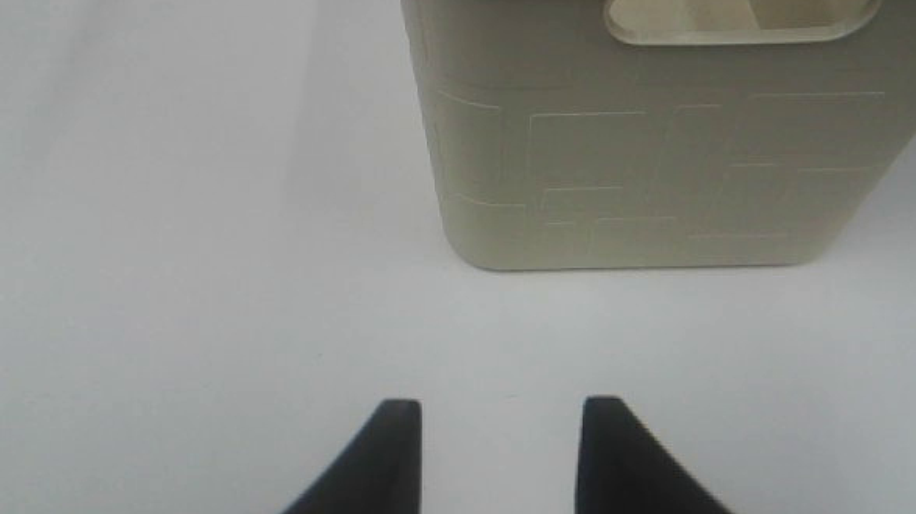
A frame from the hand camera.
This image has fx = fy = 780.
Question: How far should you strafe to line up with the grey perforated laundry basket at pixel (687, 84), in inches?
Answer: 3.0 to the right

